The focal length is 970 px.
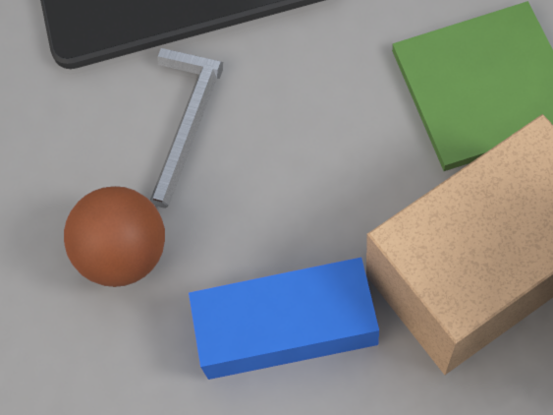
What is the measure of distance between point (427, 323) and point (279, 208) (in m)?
0.095

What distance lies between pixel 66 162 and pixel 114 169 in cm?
2.4

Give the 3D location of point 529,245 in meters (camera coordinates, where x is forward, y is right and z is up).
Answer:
(0.367, 0.095, -0.014)

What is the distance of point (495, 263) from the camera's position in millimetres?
365

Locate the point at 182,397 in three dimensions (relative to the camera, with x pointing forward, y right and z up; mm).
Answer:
(404, -39, -79)

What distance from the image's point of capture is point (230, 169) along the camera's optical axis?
0.444 metres

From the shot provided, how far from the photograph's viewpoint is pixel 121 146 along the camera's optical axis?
1.489ft

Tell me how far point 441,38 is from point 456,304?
0.150m

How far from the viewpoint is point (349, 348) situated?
1.322 feet

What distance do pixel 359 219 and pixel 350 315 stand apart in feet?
0.181

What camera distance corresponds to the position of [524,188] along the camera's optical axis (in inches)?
14.80

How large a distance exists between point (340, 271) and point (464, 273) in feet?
0.181

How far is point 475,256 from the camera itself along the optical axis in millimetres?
367

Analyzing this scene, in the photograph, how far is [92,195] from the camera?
40.2cm

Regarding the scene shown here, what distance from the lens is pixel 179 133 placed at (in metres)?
0.445

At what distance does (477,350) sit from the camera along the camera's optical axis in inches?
15.72

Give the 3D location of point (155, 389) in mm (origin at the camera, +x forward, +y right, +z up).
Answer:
(406, -51, -77)
